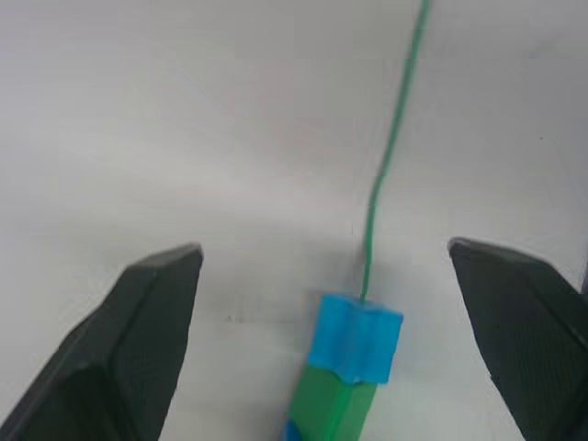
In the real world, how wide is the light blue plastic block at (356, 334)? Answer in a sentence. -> The true width of the light blue plastic block at (356, 334) is 3.2 cm.
